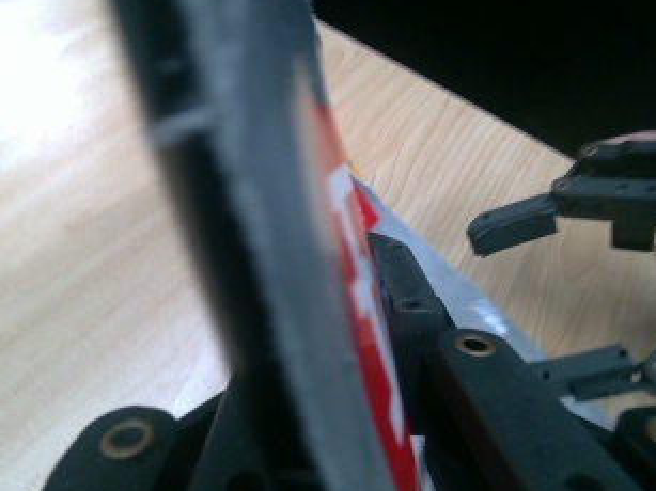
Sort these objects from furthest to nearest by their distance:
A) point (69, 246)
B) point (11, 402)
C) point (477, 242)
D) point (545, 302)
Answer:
point (545, 302) → point (477, 242) → point (69, 246) → point (11, 402)

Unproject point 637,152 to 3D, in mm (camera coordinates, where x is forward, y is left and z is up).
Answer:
(210, -135, 41)

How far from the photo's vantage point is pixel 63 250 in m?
0.21

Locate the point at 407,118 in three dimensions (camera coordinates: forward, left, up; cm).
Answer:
(34.1, -5.7, 9.2)

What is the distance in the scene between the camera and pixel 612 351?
17.6 cm

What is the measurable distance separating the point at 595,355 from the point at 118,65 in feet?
1.02

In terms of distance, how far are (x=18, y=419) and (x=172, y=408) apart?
0.181ft

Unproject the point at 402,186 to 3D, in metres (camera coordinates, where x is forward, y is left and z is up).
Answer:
(0.296, -0.047, 0.037)

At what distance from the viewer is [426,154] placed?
0.32m

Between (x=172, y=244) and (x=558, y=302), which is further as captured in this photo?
(x=558, y=302)

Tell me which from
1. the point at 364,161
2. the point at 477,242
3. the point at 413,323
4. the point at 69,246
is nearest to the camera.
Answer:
the point at 413,323

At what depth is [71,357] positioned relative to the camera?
0.595 ft

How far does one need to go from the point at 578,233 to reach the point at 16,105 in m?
0.35

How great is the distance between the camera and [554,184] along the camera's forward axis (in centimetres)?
22.4

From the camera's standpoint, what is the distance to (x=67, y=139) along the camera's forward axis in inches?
9.80

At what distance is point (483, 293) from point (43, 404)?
8.52 inches

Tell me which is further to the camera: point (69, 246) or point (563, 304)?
point (563, 304)

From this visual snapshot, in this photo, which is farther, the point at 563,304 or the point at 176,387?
the point at 563,304

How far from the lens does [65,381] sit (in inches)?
6.91

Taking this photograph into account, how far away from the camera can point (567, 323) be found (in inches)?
10.34

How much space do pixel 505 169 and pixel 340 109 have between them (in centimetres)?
12.3

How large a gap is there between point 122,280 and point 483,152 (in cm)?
25.8

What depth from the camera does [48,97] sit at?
26.5 centimetres
